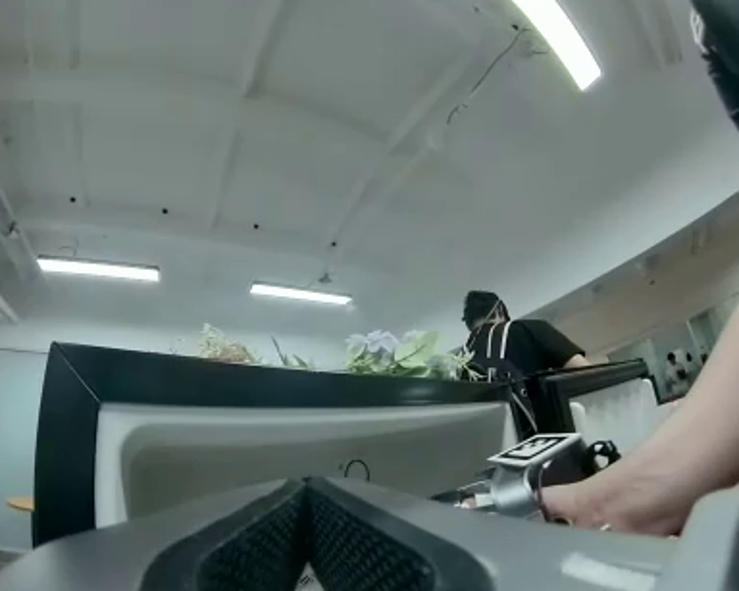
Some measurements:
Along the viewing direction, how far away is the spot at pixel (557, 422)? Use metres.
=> Looks like 0.29 m.
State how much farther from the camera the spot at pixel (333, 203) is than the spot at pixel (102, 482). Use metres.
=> About 3.52 m further away.
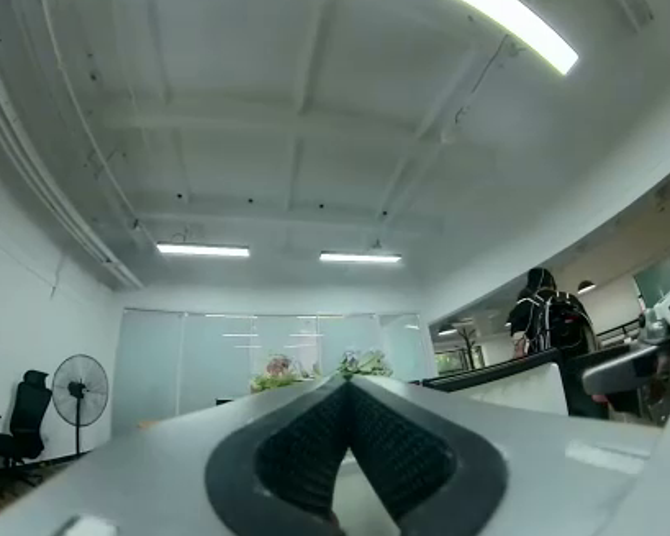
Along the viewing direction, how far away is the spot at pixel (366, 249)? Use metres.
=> Looks like 4.96 m.
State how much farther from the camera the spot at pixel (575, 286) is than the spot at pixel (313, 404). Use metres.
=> About 2.96 m further away.
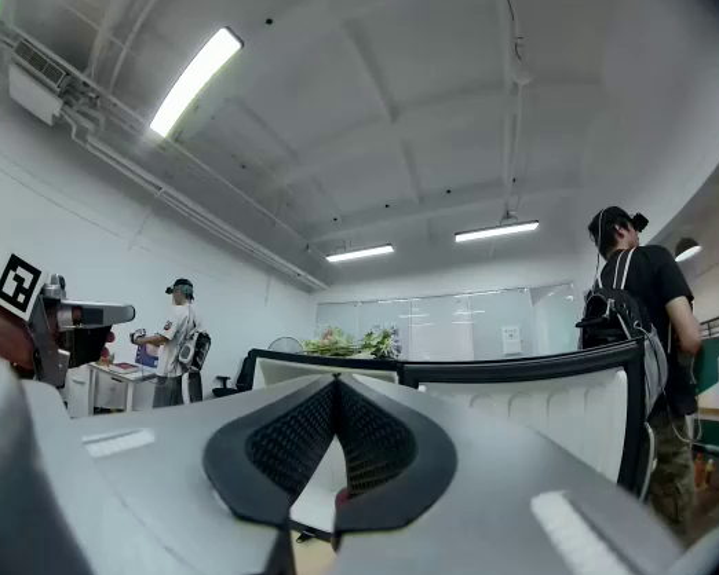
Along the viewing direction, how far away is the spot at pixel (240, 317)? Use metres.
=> Looks like 3.42 m.
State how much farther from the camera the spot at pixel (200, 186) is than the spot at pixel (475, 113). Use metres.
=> About 0.53 m further away.
